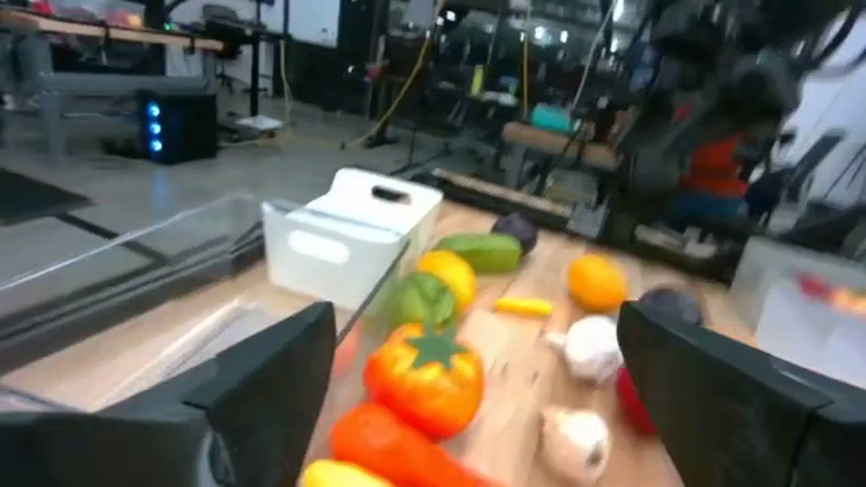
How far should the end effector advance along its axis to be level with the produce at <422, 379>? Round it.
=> 13 centimeters.
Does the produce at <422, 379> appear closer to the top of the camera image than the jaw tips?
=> No.
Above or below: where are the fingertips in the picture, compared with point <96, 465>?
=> Above.
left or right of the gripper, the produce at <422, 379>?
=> Left.
